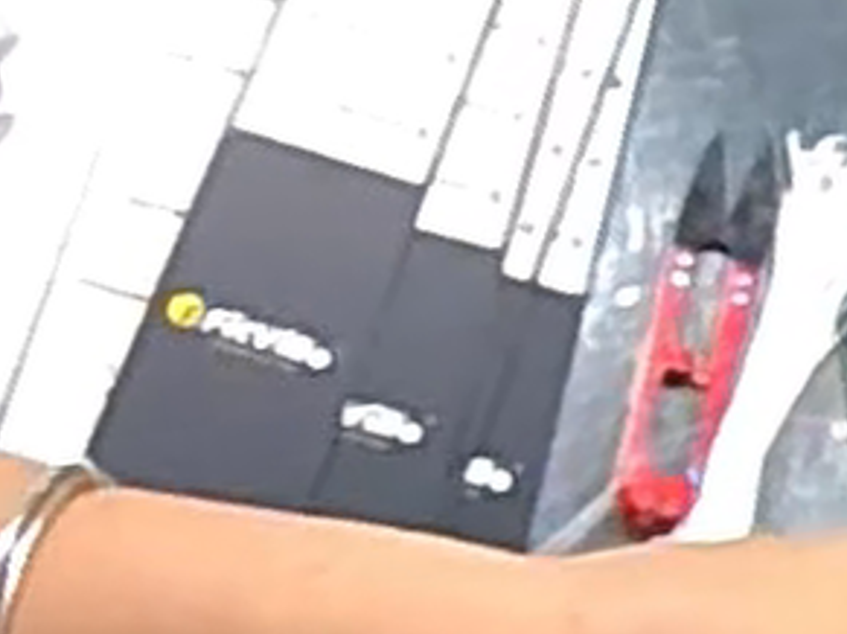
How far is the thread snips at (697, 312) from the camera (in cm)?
54.4
